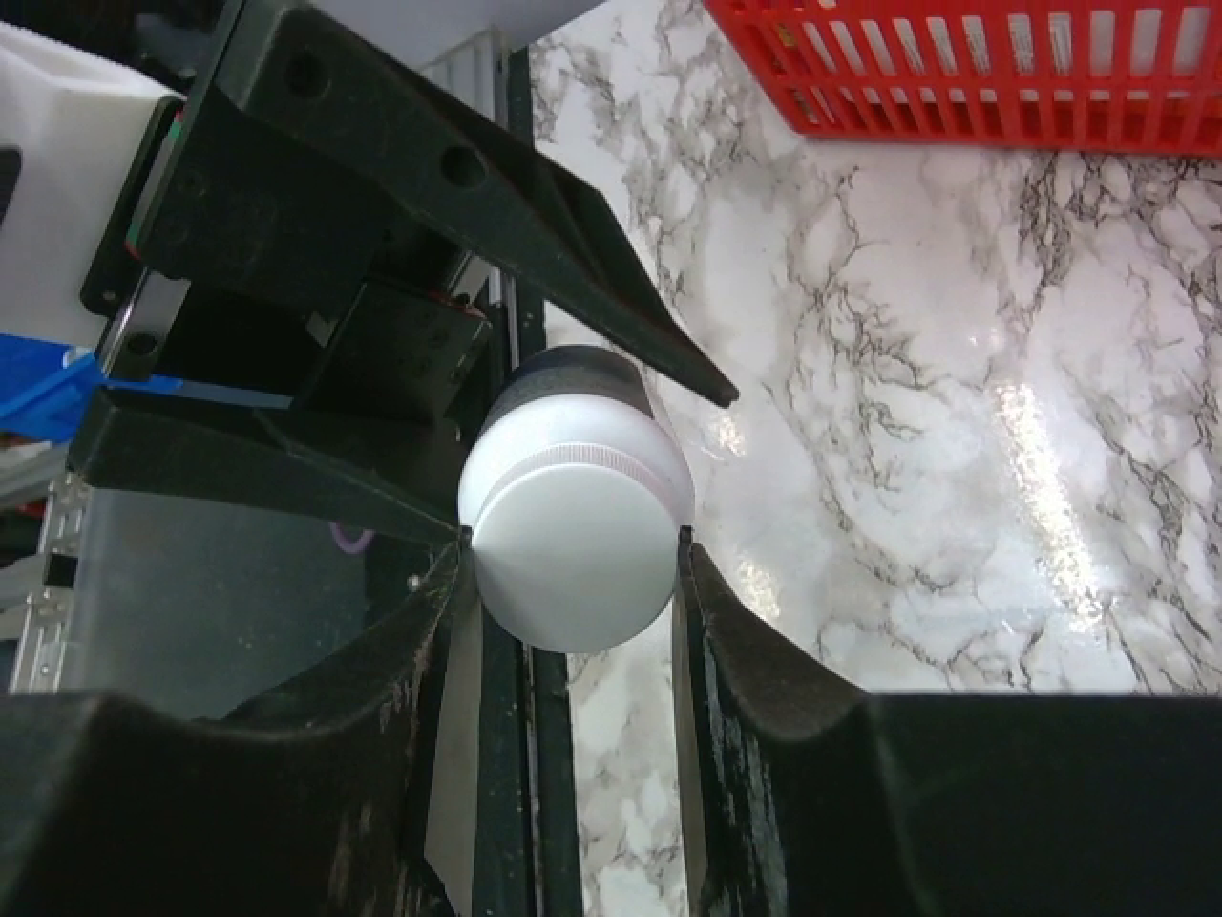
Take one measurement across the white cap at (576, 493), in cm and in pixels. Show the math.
True size ≈ 5.0 cm
Edge pixels: (576, 394), (576, 652)
Size in the image = 652 - 394 = 258 px
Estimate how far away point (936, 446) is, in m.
0.374
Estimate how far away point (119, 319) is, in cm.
16.3
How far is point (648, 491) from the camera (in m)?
0.133
